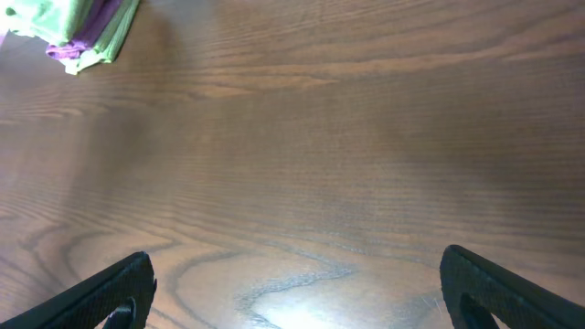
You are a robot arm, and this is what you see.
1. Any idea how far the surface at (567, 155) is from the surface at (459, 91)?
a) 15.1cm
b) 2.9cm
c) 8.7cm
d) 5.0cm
c) 8.7cm
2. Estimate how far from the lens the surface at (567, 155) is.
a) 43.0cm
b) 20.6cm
b) 20.6cm
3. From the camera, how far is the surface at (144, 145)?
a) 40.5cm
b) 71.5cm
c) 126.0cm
a) 40.5cm
